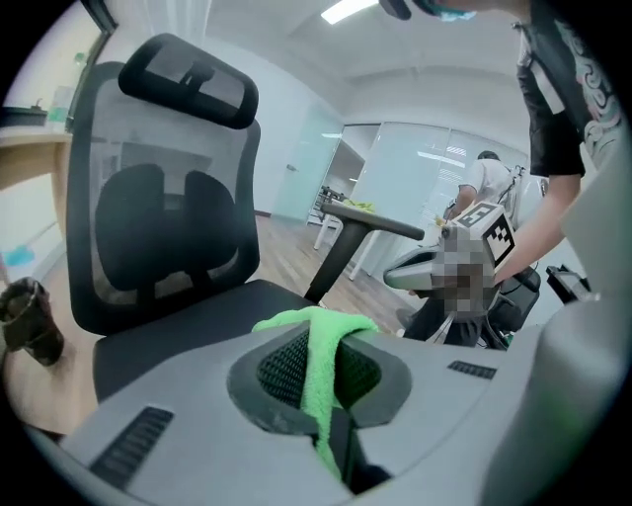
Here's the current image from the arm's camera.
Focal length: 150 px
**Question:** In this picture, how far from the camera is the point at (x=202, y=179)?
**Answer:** 0.284m

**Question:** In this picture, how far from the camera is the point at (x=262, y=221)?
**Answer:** 2.426m

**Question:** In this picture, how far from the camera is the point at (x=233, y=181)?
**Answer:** 0.360m

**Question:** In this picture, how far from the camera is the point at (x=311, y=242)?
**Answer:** 2.418m

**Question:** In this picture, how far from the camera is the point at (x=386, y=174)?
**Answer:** 2.003m

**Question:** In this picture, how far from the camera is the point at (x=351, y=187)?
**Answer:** 3.405m

